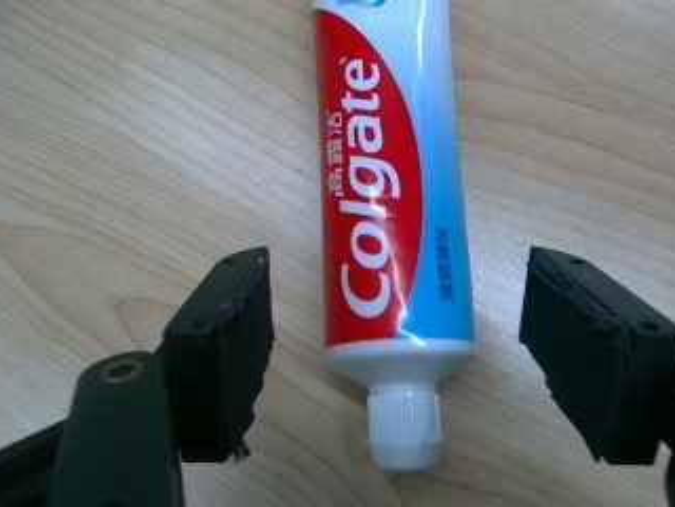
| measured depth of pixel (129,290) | 149 mm |
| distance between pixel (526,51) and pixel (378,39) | 61 mm |
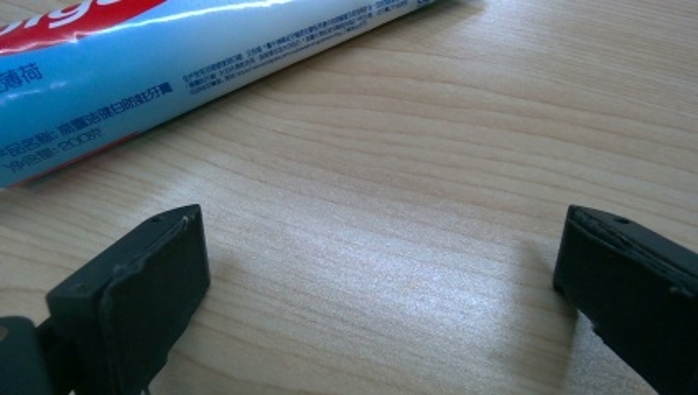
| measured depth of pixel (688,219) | 106 mm |
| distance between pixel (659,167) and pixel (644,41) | 59 mm |
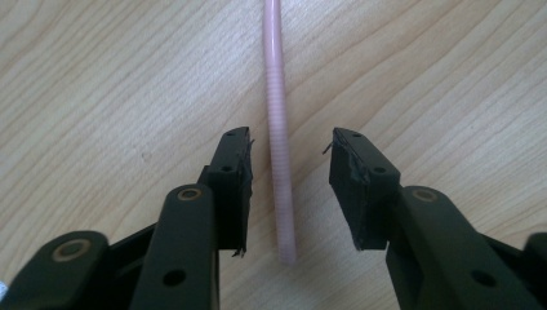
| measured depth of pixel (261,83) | 122 mm |
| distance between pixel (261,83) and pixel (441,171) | 94 mm |
